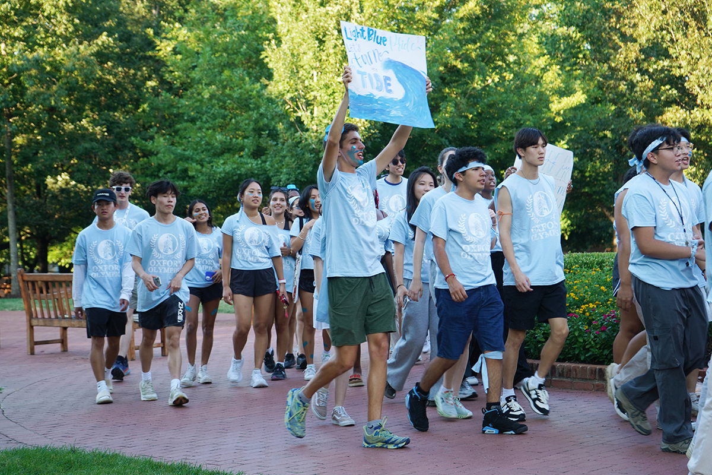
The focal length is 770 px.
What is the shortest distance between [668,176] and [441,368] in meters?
2.06

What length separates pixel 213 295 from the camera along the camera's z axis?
8867mm

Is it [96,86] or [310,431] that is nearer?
[310,431]

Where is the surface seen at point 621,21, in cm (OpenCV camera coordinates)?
(796, -647, 2295)

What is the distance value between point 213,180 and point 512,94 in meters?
10.1

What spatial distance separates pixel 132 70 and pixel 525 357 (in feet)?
88.2

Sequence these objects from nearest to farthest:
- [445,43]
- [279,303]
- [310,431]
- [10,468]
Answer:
[10,468], [310,431], [279,303], [445,43]

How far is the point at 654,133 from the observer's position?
16.7 feet

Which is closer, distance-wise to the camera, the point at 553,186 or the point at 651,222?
the point at 651,222

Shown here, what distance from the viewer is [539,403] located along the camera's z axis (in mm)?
5914

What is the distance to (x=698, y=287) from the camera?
4.98 meters

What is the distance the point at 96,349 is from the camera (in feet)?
24.9

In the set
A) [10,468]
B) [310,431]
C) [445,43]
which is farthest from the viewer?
[445,43]

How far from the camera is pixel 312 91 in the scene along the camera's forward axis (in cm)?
2236

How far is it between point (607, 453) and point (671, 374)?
651mm

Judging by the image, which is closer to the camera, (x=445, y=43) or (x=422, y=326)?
(x=422, y=326)

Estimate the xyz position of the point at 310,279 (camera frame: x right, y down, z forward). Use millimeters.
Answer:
(-524, 477, 8727)

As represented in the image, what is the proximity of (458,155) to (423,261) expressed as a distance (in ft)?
4.11

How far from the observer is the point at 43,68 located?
89.4 feet

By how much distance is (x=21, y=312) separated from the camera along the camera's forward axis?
21422 mm

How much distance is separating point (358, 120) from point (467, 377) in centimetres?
1418

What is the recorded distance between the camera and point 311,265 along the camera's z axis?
8.71 m

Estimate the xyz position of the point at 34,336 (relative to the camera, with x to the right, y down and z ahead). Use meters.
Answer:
(-6.07, 1.87, 14.46)
